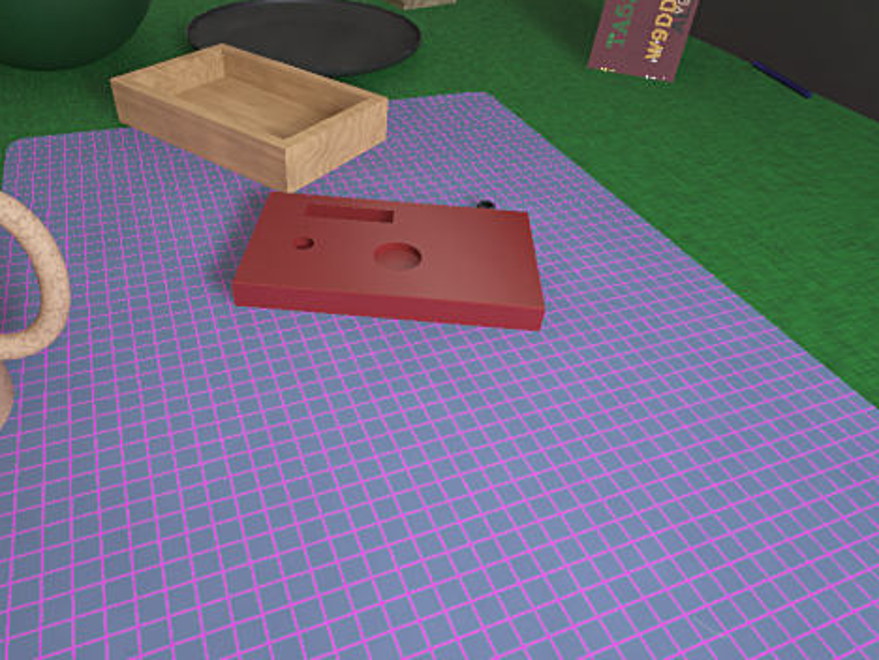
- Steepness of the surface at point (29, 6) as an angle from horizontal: 78 deg
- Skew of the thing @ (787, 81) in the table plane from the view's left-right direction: 76 deg
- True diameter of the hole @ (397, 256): 24 mm
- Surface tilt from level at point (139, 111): 90 deg
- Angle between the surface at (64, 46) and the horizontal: 53 deg
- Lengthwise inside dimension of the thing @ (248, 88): 138 mm
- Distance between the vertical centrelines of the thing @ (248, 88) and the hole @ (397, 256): 190 mm
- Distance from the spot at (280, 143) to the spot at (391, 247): 99 mm
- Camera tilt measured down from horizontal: 41 deg
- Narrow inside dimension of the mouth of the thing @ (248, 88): 83 mm
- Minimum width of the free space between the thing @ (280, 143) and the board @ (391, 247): 20 mm
